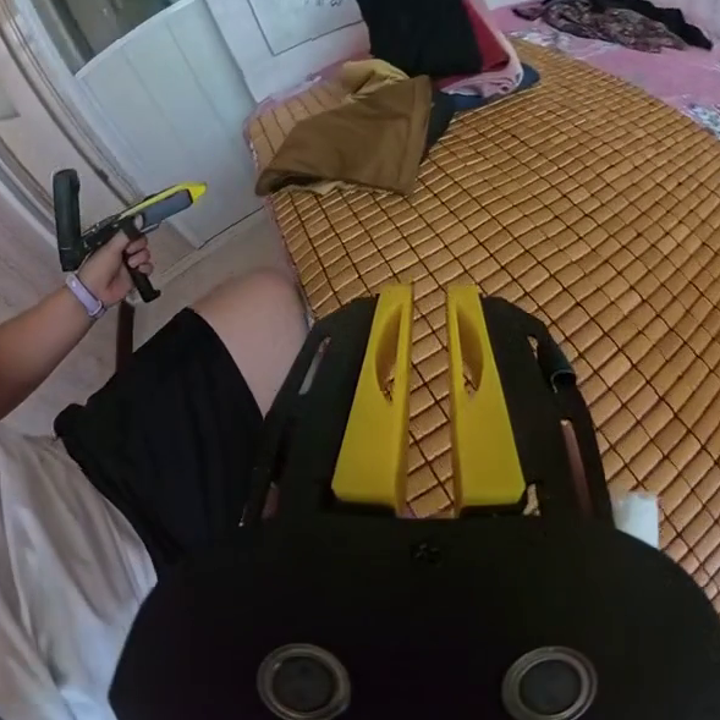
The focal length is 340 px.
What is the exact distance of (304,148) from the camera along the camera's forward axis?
521 mm

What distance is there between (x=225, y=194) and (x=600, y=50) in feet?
4.492

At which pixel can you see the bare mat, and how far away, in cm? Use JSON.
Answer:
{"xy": [698, 274], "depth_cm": 27.6}

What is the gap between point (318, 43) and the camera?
0.695 meters

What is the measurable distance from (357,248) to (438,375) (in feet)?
0.700

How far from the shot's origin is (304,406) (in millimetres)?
83

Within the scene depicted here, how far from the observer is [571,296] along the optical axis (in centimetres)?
33.2

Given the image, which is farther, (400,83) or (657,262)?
(400,83)

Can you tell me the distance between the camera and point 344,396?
0.082 m

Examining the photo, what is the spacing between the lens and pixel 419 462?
0.337 meters

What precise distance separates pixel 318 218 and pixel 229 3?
746 mm

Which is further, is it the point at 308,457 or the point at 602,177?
the point at 602,177

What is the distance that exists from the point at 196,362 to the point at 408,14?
64.4 centimetres

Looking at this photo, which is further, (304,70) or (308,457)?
(304,70)

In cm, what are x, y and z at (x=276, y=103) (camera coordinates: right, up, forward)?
(-26.2, 67.0, 75.5)

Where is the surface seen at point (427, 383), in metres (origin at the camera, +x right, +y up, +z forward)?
(0.070, -0.026, 0.361)

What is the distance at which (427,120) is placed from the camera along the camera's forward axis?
42.2 centimetres

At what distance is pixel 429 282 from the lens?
39.9 centimetres
